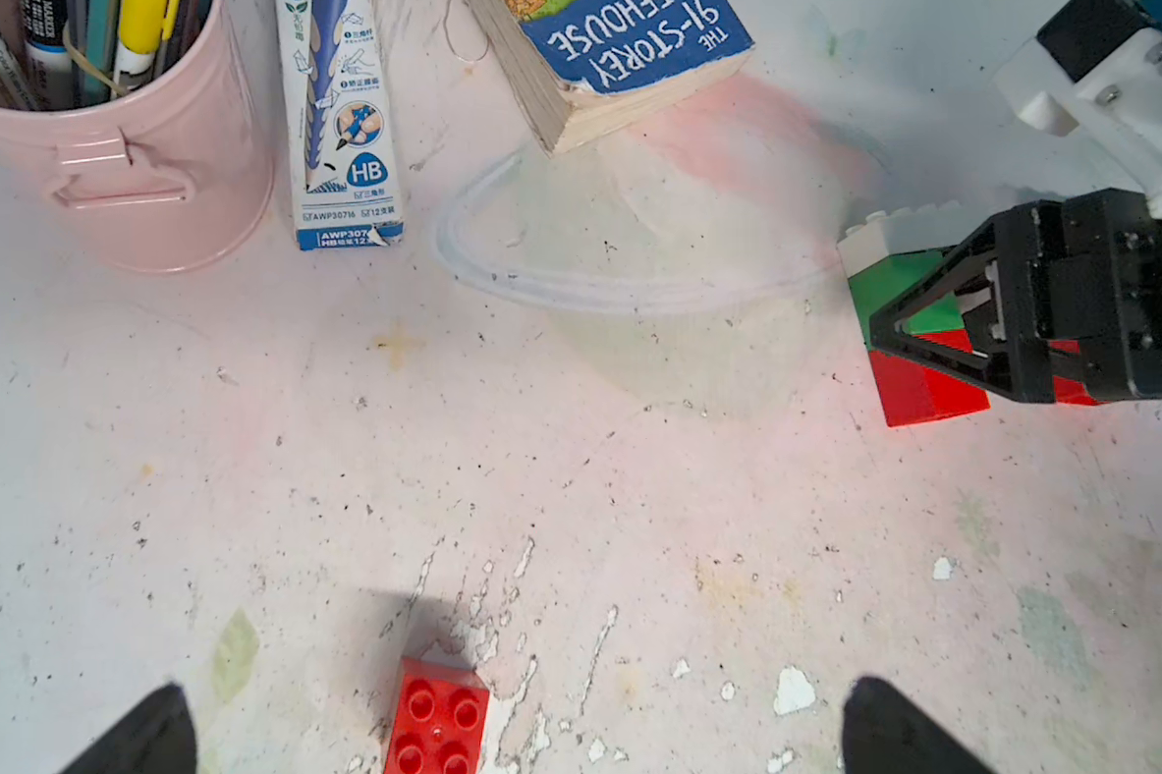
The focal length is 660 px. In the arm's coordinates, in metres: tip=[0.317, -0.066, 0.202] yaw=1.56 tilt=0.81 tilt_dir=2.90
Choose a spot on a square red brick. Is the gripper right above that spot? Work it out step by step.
Square red brick: pixel (436, 724)
Spot straight below the gripper: (413, 594)
Gap right in the picture: about 0.006 m
Gap up in the picture: about -0.037 m
Picture right, in the arm's axes = (cos(yaw), sin(yaw)) = (cos(1.56), sin(1.56)) = (0.011, 1.000)
Picture up, in the arm's axes = (-sin(yaw), cos(yaw)) = (-1.000, 0.011)
Move = gap right * picture right + gap up * picture up = 0.006 * (0.011, 1.000) + (-0.037) * (-1.000, 0.011) = (0.037, 0.006) m
Goal = tip + move = (0.317, -0.066) + (0.037, 0.006) = (0.354, -0.060) m
Distance to move = sqrt(0.037^2 + 0.006^2) = 0.037 m
Lined up (within 0.02 m)? 0.037 >= 0.02, so no
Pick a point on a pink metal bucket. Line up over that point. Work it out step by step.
Pink metal bucket: pixel (125, 166)
Spot straight below the gripper: (413, 594)
Gap right in the picture: about -0.102 m
Gap up in the picture: about 0.125 m
Picture right, in the arm's axes = (cos(yaw), sin(yaw)) = (cos(1.56), sin(1.56)) = (0.011, 1.000)
Picture up, in the arm's axes = (-sin(yaw), cos(yaw)) = (-1.000, 0.011)
Move = gap right * picture right + gap up * picture up = -0.102 * (0.011, 1.000) + 0.125 * (-1.000, 0.011) = (-0.126, -0.101) m
Goal = tip + move = (0.317, -0.066) + (-0.126, -0.101) = (0.191, -0.167) m
Distance to move = sqrt((-0.126)^2 + (-0.101)^2) = 0.161 m
Lined up to begin with (within 0.02 m)? 0.161 >= 0.02, so no
